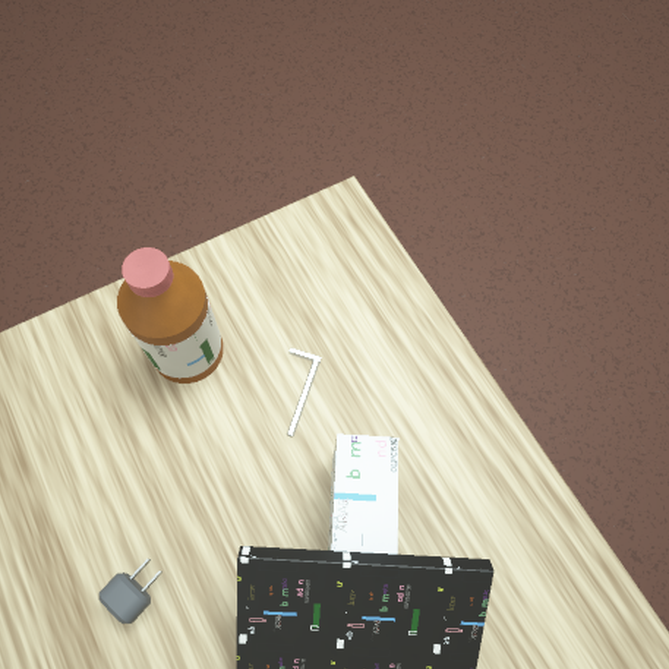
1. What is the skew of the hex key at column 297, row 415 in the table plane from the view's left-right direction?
around 72 deg
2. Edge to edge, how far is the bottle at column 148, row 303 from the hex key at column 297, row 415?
around 5.7 centimeters
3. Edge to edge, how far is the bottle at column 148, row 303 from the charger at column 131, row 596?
around 14.1 centimeters
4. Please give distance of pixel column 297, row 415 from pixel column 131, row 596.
around 18.1 centimeters
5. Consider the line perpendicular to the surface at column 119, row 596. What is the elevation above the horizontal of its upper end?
around 89 deg
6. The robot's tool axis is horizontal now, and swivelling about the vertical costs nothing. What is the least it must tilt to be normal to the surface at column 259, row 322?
around 90 deg
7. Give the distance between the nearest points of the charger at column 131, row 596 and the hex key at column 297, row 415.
around 13.8 centimeters
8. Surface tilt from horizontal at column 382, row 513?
around 0 deg
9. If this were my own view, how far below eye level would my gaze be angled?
around 67 deg
